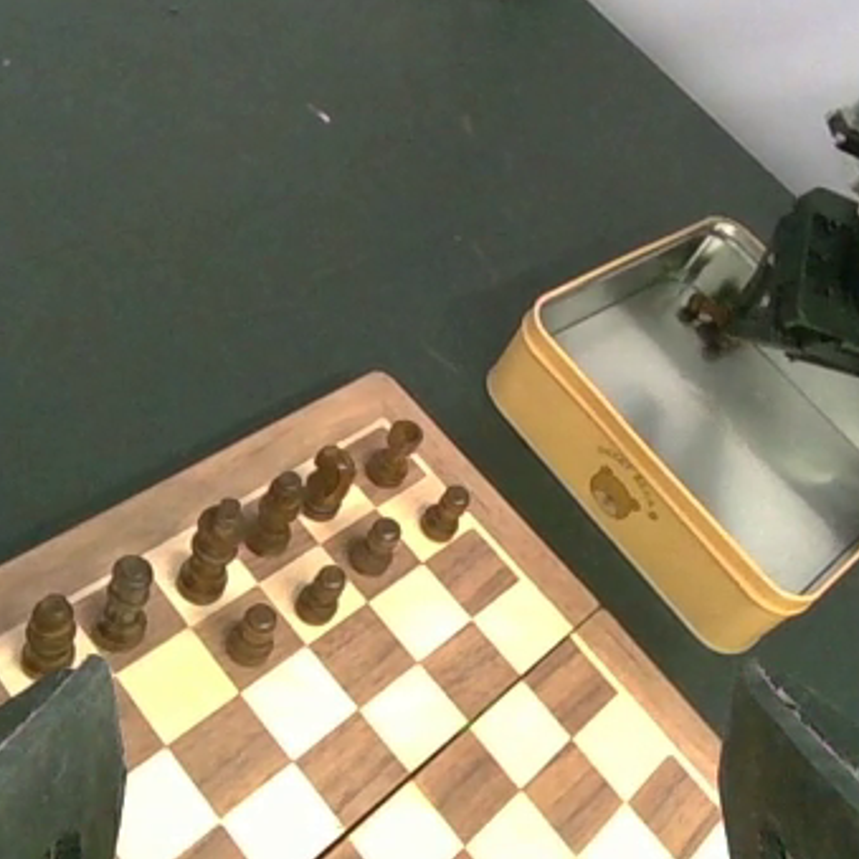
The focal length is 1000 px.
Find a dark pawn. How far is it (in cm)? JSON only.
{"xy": [391, 464], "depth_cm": 40.7}
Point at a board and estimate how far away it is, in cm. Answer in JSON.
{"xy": [254, 763], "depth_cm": 33.1}
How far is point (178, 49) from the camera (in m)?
0.587
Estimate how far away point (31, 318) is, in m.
0.438
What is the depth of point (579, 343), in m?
0.539
